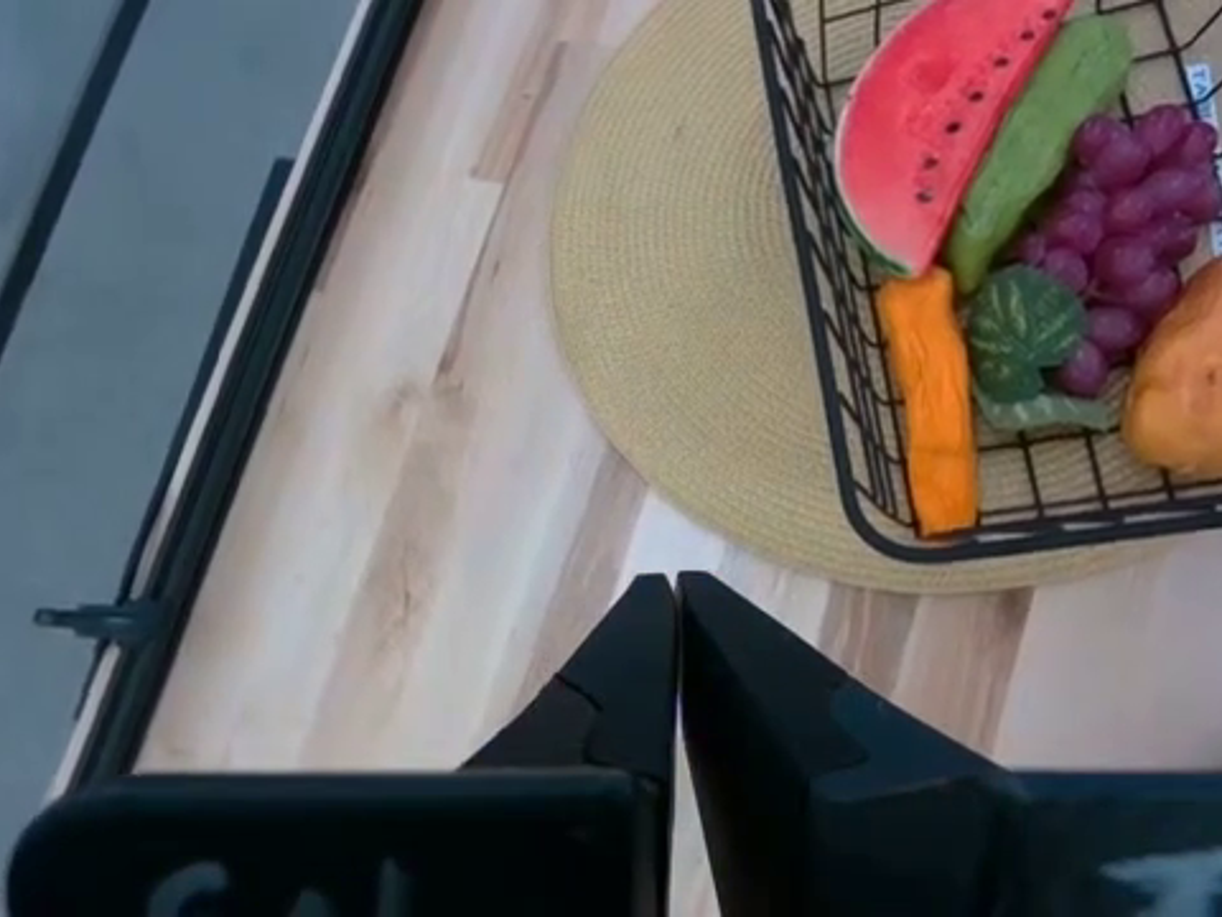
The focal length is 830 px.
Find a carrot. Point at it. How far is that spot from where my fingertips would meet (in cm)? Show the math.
Where the fingertips would meet: pixel (669, 611), depth: about 11.0 cm
Carrot: pixel (930, 403), depth: about 34.4 cm
Ahead = object depth - fingertip depth = 34.4 - 11.0 = 23.4 cm
Right of the fingertips: about 13.1 cm
Down from the fingertips: about -4.6 cm
Total distance = sqrt(ahead^2 + right^2 + down^2) = sqrt(23.4^2 + 13.1^2 + (-4.6)^2) = 27.2 cm
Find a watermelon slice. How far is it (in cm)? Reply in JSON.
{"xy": [930, 128], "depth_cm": 34.9}
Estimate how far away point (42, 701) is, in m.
1.553
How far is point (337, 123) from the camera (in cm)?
48.1
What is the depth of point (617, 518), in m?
0.404
